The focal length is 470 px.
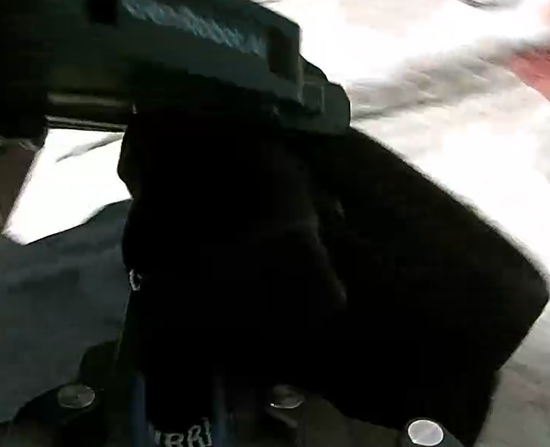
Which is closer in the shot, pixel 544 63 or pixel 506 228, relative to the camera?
pixel 506 228

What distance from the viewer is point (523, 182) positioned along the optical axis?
267 mm

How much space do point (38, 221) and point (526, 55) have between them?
416mm

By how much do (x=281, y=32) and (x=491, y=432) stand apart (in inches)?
7.88

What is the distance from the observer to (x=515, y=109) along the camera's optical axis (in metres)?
0.297

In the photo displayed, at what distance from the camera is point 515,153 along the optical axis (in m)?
0.281

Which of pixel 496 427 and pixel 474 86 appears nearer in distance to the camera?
pixel 496 427

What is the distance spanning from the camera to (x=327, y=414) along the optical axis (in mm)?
89

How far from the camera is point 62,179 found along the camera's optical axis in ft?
1.261

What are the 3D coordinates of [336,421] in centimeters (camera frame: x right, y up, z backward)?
(1.4, -3.9, -8.7)

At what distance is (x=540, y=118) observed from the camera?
0.286 m

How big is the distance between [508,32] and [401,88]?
0.334 feet

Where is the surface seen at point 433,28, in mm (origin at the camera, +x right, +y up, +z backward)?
(150, 167, -375)

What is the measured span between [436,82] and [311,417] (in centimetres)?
29.0

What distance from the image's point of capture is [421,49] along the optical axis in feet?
1.051

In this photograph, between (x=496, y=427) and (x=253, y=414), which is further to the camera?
(x=496, y=427)

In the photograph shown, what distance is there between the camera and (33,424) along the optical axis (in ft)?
0.248
